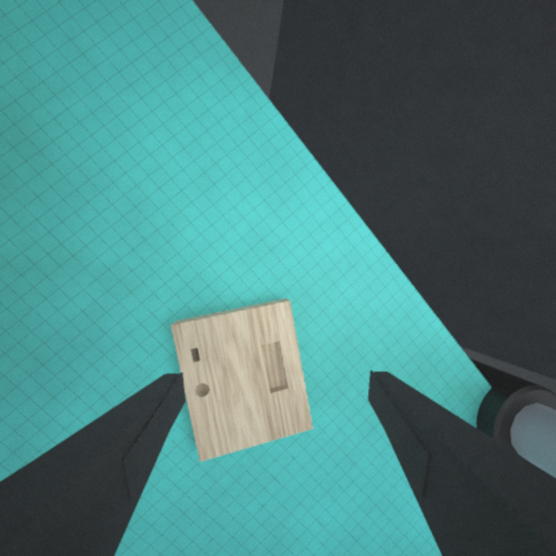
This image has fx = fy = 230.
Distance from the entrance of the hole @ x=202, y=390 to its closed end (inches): 0.3
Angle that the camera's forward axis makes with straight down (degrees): 9
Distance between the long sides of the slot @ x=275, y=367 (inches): 0.6
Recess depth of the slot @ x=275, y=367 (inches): 0.3
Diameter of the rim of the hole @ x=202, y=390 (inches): 0.4
